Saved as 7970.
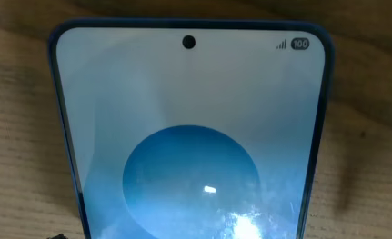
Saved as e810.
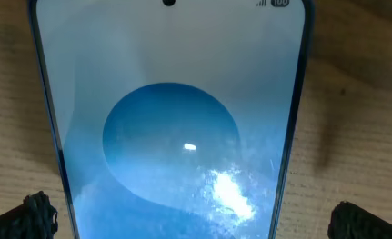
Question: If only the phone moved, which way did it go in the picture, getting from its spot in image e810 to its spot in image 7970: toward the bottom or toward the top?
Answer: Toward the bottom

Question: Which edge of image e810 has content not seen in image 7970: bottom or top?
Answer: Bottom

